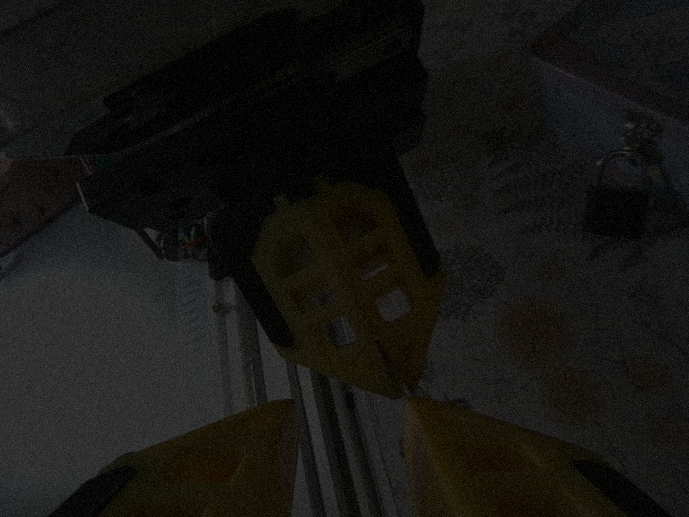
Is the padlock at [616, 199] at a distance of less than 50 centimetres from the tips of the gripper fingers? Yes
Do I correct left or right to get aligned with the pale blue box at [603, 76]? Right
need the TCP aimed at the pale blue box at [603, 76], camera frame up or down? Up
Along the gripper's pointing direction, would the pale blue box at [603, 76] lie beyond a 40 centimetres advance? No
